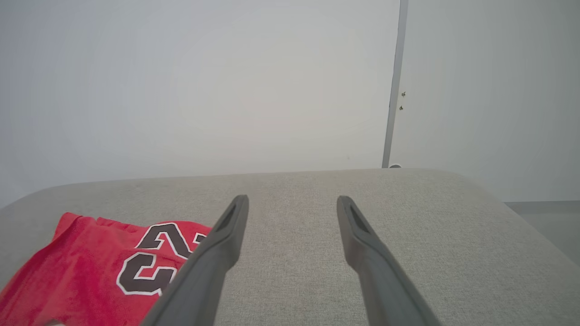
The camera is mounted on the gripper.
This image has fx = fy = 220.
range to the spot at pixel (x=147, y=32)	21.1 inches
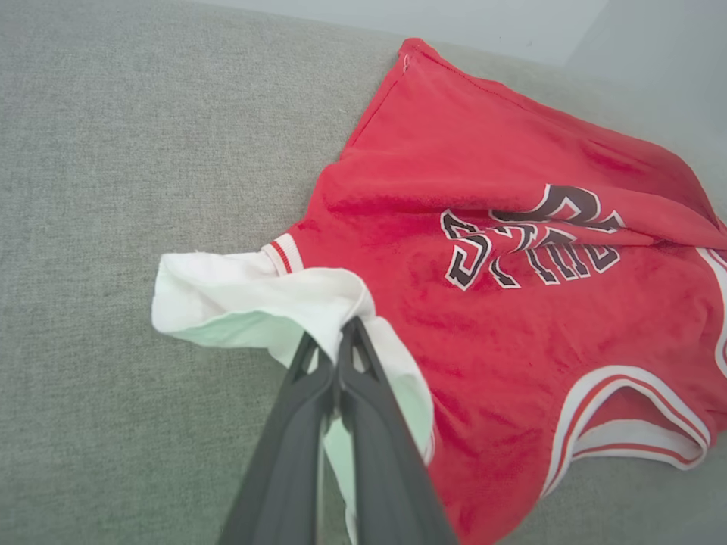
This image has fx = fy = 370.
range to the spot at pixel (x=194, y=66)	10.1 inches
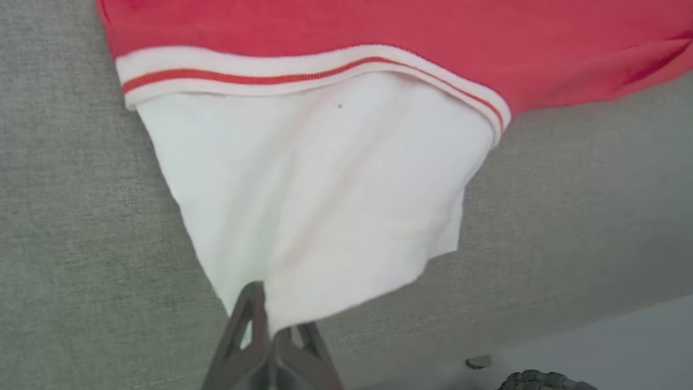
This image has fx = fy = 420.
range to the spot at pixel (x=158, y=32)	6.3 inches
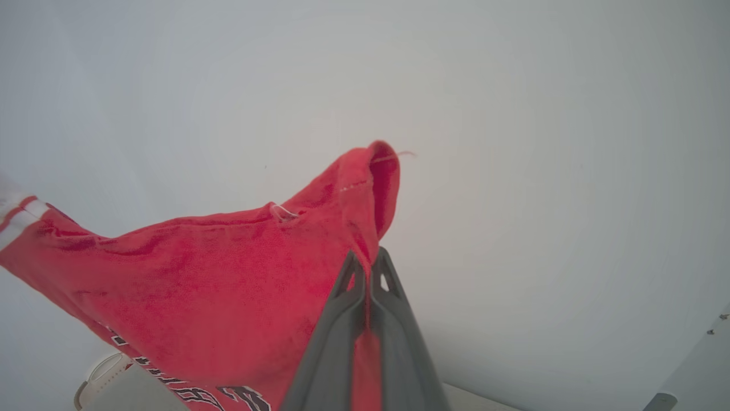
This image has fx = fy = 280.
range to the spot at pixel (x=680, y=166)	11.0 inches
